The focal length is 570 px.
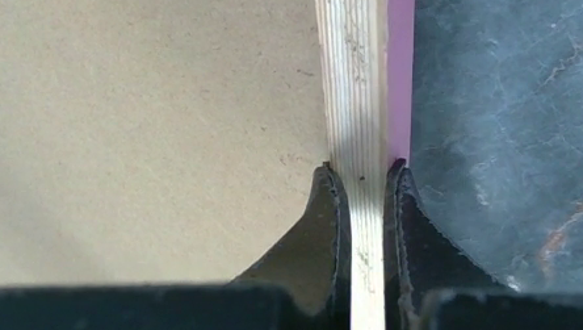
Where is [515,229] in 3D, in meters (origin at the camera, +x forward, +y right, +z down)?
(0.253, 0.103, 0.030)

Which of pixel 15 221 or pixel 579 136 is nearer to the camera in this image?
pixel 579 136

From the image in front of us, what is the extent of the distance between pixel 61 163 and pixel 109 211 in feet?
0.095

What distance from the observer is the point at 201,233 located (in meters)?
0.250

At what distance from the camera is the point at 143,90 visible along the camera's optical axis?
202mm

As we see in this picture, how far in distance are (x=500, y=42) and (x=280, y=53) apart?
8.1 centimetres

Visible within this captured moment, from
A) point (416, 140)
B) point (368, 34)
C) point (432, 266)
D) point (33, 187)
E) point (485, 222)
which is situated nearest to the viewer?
point (432, 266)

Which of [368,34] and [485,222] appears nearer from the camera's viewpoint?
[368,34]

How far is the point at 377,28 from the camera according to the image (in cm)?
13.2

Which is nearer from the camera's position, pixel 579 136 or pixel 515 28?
pixel 515 28

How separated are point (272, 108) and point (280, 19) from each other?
0.113 feet

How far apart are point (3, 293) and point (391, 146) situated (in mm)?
118

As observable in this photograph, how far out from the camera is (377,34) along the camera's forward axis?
0.132 metres

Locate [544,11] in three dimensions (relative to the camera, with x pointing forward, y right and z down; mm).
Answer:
(177, 85, -51)

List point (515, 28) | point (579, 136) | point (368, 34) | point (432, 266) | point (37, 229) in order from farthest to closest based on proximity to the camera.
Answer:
point (37, 229), point (579, 136), point (515, 28), point (368, 34), point (432, 266)

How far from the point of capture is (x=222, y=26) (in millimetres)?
169

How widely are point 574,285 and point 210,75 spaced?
20.5 centimetres

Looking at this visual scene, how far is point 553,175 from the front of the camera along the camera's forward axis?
0.737 ft

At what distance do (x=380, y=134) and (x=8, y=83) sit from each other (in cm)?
15.9

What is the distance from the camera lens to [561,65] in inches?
7.44

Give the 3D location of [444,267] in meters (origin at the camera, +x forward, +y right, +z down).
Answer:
(0.082, 0.022, 0.015)

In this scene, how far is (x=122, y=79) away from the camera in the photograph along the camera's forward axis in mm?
203

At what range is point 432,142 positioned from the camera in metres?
0.230
